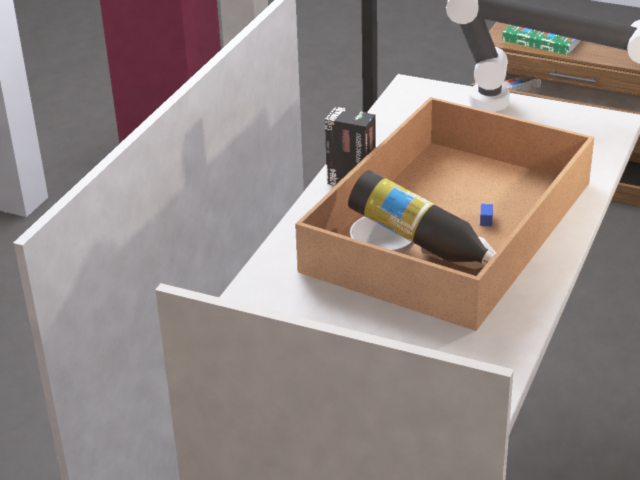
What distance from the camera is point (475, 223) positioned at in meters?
2.700

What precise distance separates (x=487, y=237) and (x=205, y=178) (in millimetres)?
738

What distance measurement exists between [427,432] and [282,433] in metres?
0.299

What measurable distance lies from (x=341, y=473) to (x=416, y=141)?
2.917 ft

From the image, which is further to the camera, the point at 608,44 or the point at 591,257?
the point at 591,257

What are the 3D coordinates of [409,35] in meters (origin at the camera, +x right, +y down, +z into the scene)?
(0.382, -0.874, 5.390)

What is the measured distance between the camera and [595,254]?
4.032m

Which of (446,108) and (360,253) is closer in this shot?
(360,253)

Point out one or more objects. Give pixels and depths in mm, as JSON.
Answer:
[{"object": "bottle", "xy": [417, 220], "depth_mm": 2477}]

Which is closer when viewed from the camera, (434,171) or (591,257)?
(434,171)

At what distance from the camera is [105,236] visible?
2631mm

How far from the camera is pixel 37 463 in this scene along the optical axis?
3327mm

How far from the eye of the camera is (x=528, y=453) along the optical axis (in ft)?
10.845

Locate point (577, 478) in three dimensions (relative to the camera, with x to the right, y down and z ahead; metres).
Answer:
(0.658, 0.610, 3.227)

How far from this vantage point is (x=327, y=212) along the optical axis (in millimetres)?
2602

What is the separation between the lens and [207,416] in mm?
2405

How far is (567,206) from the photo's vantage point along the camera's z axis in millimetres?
2719

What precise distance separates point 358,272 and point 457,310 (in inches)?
8.51
